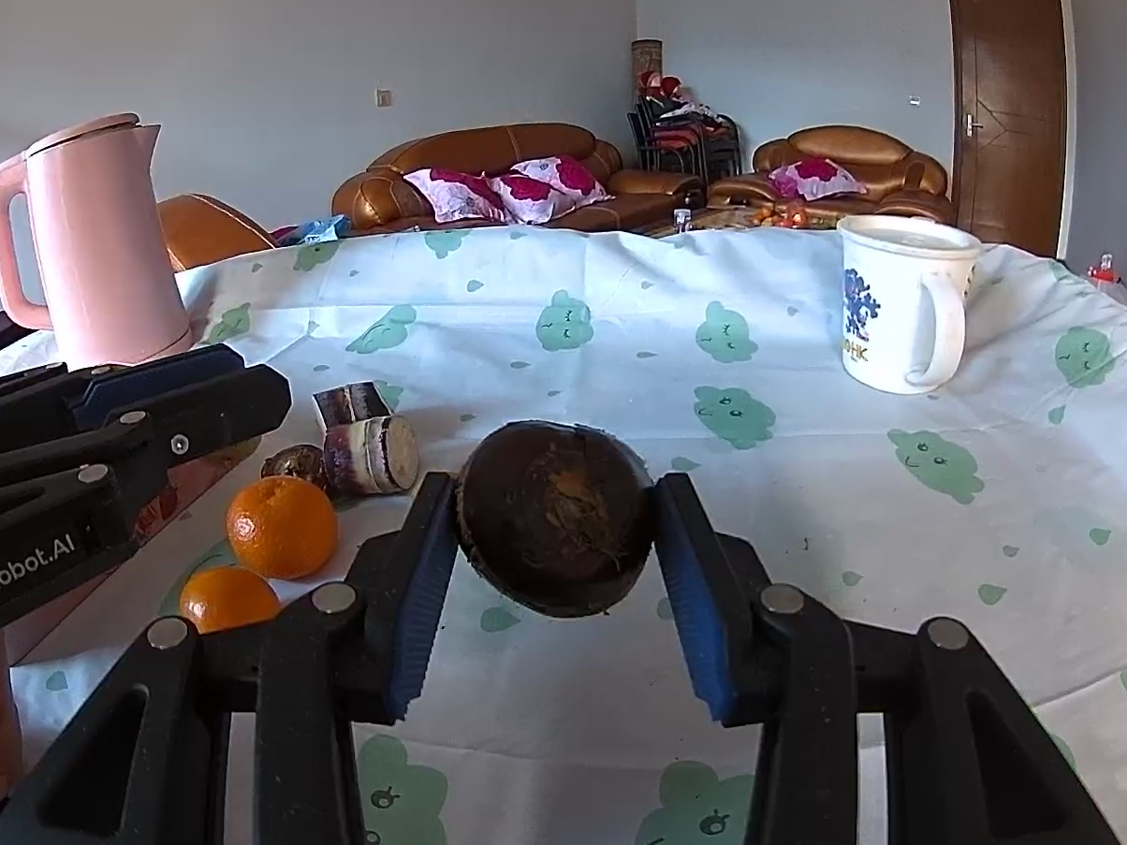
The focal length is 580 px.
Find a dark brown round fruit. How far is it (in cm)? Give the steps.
Pixel: (553, 503)
Opposite edges: (456, 507), (652, 532)
Span in the image = √((652 − 456)² + (532 − 507)²) = 198 px
Actual span ≈ 3.9 cm
Distance from the camera = focal length × actual span / span in the image = 580 × 3.9 / 198 = 11.4 cm
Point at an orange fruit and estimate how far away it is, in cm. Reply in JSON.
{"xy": [283, 520], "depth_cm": 19.8}
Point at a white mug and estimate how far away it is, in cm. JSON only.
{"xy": [907, 271], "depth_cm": 28.1}
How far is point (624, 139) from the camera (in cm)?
438.2
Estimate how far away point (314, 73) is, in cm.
248.7
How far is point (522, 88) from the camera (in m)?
3.54
